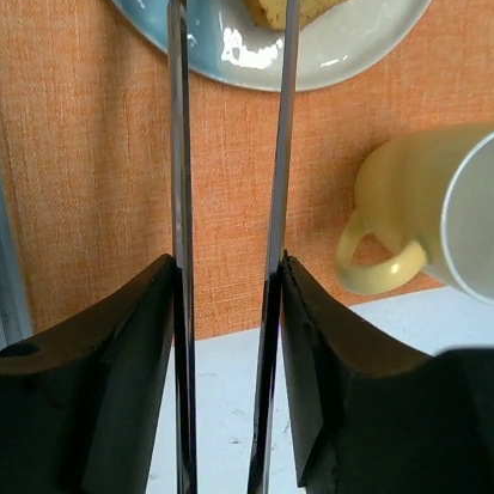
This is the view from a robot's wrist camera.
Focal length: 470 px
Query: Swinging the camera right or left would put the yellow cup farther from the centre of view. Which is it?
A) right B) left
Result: B
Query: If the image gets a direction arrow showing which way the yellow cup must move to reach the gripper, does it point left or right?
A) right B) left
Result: B
